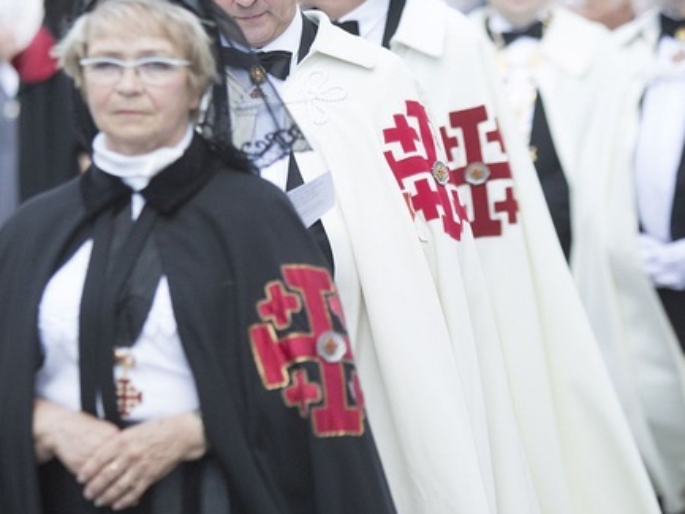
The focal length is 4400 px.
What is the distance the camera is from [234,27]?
25.6 feet

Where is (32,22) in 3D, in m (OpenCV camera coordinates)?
(-1.65, -1.24, 23.35)

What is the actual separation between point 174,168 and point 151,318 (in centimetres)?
32

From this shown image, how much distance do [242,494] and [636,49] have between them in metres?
7.02

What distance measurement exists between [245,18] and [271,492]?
2561mm

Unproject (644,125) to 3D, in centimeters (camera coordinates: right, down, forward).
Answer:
(94, -41, 1374)

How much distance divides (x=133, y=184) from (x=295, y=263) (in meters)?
0.31

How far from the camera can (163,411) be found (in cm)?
727

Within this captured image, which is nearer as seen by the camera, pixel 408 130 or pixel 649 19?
pixel 408 130

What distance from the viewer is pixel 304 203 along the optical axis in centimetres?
912

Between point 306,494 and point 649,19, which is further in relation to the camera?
point 649,19

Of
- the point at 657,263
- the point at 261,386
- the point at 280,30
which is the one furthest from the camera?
the point at 657,263

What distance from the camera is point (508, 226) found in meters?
11.2

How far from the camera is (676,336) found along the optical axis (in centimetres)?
1373

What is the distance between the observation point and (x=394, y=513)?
7559mm

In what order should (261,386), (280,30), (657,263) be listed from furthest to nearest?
1. (657,263)
2. (280,30)
3. (261,386)

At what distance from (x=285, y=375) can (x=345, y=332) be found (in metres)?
0.28

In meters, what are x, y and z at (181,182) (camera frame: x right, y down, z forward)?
(-0.27, -0.13, 7.47)

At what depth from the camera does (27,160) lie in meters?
15.9

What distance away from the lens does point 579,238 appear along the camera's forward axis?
14051 millimetres

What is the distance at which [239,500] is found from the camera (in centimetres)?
720

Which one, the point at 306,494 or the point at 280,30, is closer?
the point at 306,494

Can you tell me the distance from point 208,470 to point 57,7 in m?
7.62
